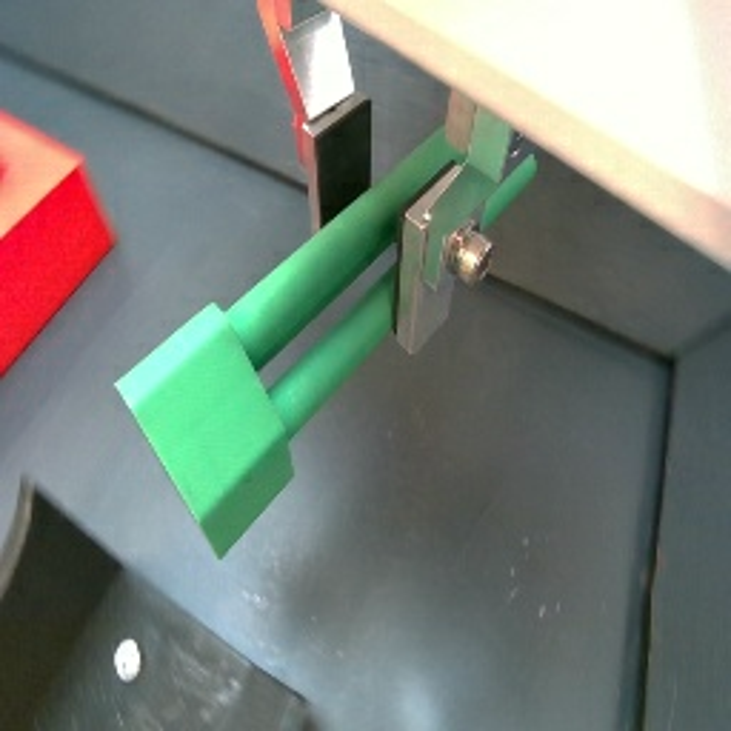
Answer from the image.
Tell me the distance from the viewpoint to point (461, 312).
10.8 inches
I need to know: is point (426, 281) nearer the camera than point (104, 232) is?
yep
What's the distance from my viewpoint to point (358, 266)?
4.9 inches
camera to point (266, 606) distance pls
7.9 inches
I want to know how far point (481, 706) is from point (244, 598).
4.3 inches
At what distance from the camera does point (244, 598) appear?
8.0 inches
